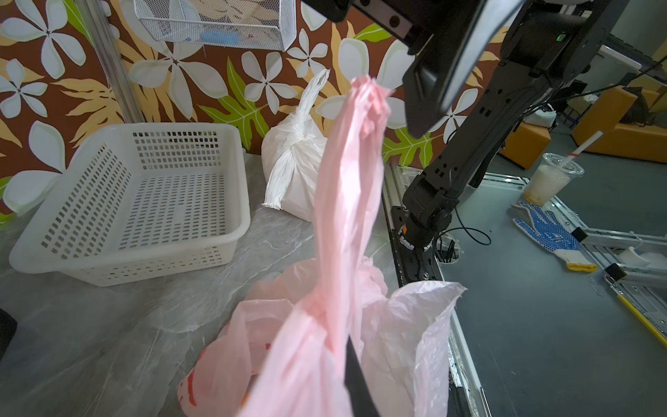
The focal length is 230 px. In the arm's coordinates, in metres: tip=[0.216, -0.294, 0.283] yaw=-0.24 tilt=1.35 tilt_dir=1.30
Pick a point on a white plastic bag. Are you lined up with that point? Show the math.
White plastic bag: pixel (296, 169)
Spot straight below the gripper: below the image
Offset right in the image ≈ -0.049 m
Offset up in the image ≈ 0.358 m
Image right, in the arm's axes = (cos(yaw), sin(yaw)) = (cos(-0.24), sin(-0.24)) = (0.971, -0.238)
Image up, in the arm's axes = (-sin(yaw), cos(yaw)) = (0.238, 0.971)
Move = offset right * image right + offset up * image up = -0.049 * (0.971, -0.238) + 0.358 * (0.238, 0.971) = (0.038, 0.359) m
Target = tip + move = (0.216, -0.294) + (0.038, 0.359) = (0.254, 0.065) m
Length of the move = sqrt(0.038^2 + 0.359^2) = 0.361 m
Lined up (within 0.02 m)? 0.361 >= 0.02, so no
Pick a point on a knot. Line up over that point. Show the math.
Knot: pixel (304, 131)
Spot straight below the gripper: below the image
Offset right in the image ≈ -0.042 m
Offset up in the image ≈ 0.431 m
Image right, in the arm's axes = (cos(yaw), sin(yaw)) = (cos(-0.24), sin(-0.24)) = (0.971, -0.238)
Image up, in the arm's axes = (-sin(yaw), cos(yaw)) = (0.238, 0.971)
Move = offset right * image right + offset up * image up = -0.042 * (0.971, -0.238) + 0.431 * (0.238, 0.971) = (0.062, 0.428) m
Target = tip + move = (0.216, -0.294) + (0.062, 0.428) = (0.278, 0.134) m
Length of the move = sqrt(0.062^2 + 0.428^2) = 0.432 m
Lined up before the move (within 0.02 m)? 0.432 >= 0.02, so no
